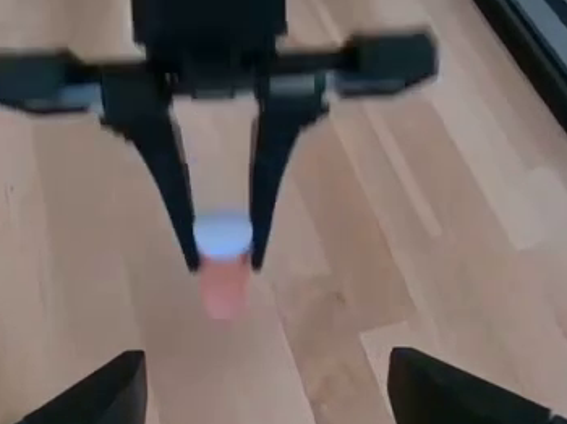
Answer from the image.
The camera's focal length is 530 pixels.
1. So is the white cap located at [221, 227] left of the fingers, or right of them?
left
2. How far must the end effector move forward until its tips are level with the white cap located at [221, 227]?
5.2 in
